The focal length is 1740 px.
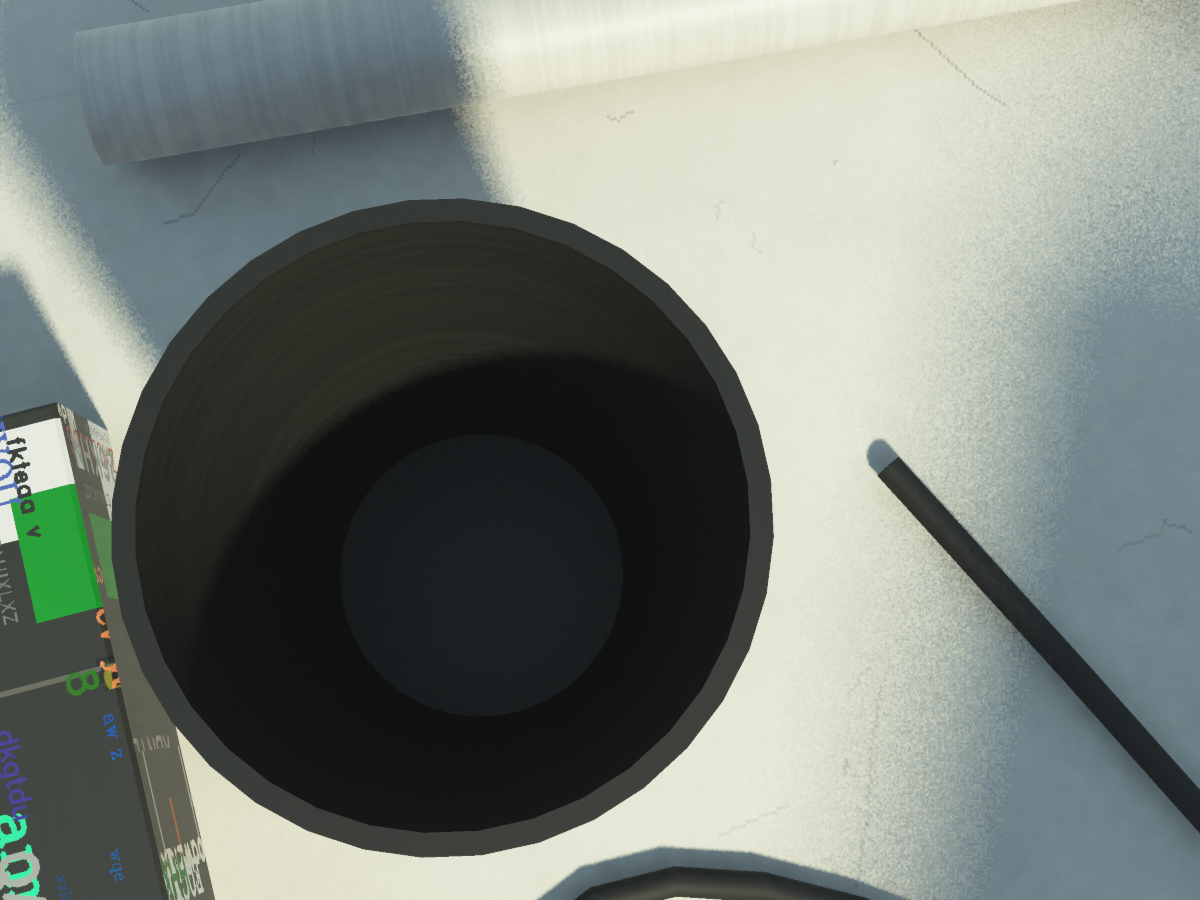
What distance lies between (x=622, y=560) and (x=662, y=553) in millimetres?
42

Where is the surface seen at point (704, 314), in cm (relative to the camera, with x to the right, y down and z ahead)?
(2.0, -2.6, 33.4)

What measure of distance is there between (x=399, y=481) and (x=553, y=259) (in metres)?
0.10

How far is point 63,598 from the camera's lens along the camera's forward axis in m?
0.29

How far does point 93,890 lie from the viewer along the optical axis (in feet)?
0.93

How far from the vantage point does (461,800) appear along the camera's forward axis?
23.4cm

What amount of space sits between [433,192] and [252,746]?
0.14m

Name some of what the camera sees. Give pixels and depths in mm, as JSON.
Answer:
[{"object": "cup", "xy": [442, 528], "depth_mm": 323}]

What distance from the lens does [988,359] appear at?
0.33 metres

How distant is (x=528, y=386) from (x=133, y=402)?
0.281 feet

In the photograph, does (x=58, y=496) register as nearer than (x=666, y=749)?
No

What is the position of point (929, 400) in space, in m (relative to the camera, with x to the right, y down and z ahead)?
(0.063, -0.009, 0.332)

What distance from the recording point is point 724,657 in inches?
8.55

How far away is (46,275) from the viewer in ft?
1.09

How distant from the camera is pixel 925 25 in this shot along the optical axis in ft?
1.09

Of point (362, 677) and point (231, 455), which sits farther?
point (362, 677)

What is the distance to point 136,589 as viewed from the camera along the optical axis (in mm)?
217

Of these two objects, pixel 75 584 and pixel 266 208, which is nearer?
pixel 75 584
